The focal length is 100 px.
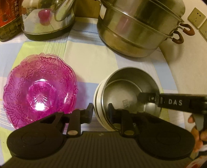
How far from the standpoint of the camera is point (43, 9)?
18.1 centimetres

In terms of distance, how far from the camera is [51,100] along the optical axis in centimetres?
19.7

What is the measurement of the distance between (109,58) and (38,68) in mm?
213

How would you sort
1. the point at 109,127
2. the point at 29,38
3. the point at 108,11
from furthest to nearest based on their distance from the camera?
the point at 29,38, the point at 108,11, the point at 109,127

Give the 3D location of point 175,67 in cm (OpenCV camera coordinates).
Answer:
(35.6, -6.8, 35.7)

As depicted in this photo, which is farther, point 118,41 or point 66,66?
point 118,41

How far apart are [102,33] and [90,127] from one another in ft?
0.92

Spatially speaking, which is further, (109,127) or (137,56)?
(137,56)

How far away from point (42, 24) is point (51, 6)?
2.58 inches

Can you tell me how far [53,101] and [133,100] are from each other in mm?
172

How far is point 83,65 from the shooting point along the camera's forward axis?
268mm

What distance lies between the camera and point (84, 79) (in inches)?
9.80

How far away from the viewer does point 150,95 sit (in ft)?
0.49

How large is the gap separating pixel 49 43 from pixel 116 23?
22.5cm

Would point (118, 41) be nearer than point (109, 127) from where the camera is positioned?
No

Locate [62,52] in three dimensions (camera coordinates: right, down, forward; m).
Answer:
(-0.118, -0.090, 0.272)

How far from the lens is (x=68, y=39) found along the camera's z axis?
30.0 cm

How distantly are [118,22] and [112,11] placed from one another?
3.4 centimetres

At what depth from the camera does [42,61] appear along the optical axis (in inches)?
7.85

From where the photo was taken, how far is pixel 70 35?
0.31 m

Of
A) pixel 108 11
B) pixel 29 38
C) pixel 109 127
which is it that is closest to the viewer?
pixel 109 127

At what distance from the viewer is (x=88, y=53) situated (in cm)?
29.3

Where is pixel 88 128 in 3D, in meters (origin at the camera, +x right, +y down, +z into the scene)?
(-0.029, 0.105, 0.196)
